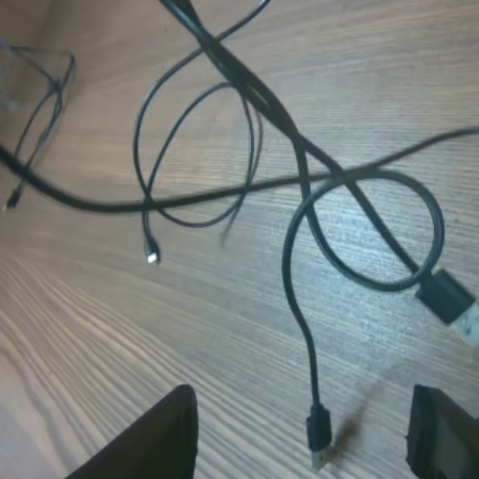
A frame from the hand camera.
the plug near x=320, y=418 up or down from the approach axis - down
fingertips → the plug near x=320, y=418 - 168 millimeters
